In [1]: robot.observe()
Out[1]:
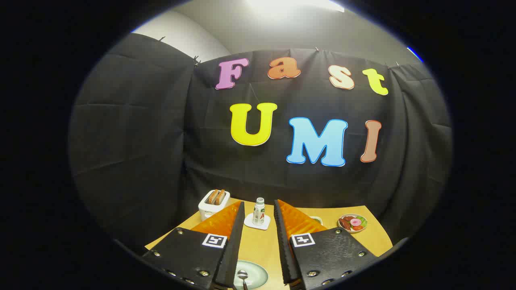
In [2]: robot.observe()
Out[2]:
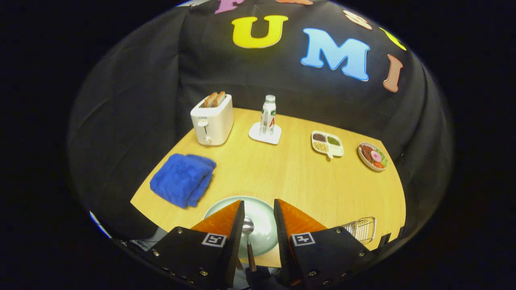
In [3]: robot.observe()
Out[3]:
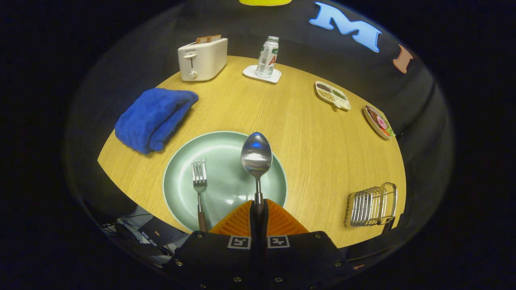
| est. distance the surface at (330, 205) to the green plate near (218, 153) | 0.239 meters |
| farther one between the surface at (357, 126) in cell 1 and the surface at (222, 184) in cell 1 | the surface at (222, 184) in cell 1 |
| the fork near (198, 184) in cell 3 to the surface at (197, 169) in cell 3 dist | 0.027 meters |
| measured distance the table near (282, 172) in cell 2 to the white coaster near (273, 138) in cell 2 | 0.183 meters |
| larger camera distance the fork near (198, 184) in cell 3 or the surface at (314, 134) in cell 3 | the surface at (314, 134) in cell 3 |
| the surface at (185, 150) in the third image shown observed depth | 0.192 meters |
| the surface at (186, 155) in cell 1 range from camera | 0.912 meters |
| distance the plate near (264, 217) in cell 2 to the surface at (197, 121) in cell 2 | 0.385 meters |
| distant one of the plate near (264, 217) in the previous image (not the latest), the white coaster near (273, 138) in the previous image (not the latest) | the white coaster |
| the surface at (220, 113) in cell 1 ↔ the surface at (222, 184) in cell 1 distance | 0.547 meters |
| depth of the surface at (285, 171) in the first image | 0.750 meters |
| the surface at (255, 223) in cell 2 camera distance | 0.276 meters |
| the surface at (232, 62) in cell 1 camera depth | 0.765 meters |
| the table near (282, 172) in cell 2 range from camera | 0.415 meters |
